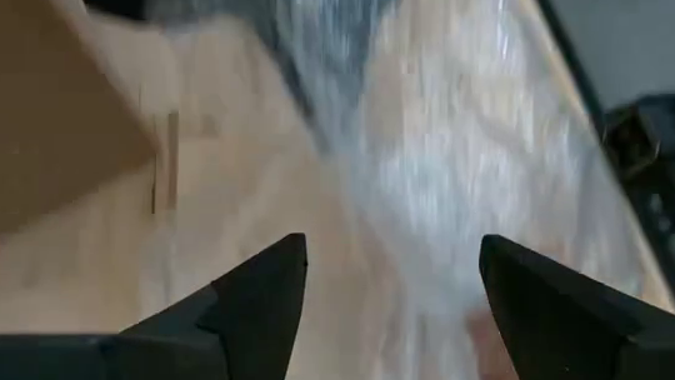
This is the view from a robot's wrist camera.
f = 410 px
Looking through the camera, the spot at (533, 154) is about 34.5cm away.
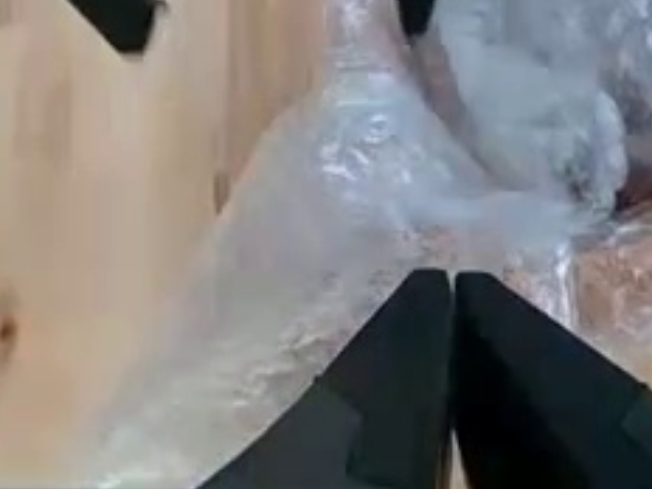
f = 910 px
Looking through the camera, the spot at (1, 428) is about 27.9cm away.
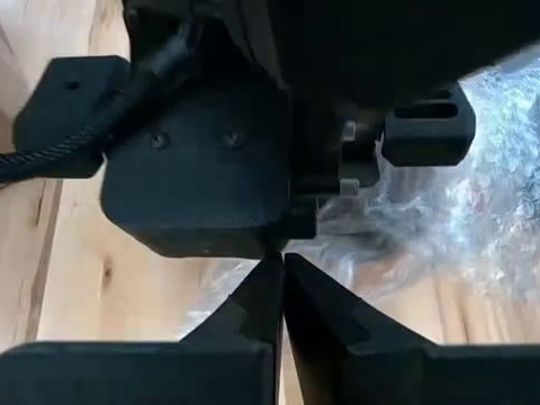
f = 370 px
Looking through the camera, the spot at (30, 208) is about 29.9cm away.
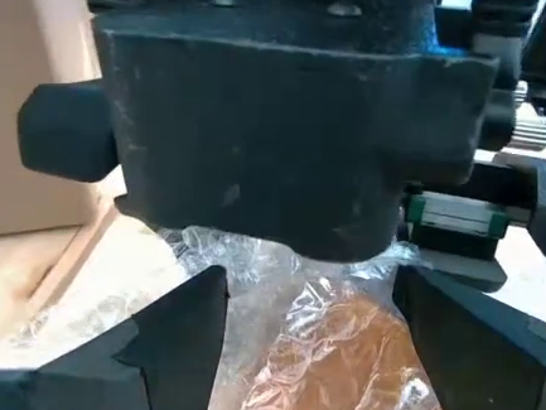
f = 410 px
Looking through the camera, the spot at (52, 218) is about 24.7cm away.
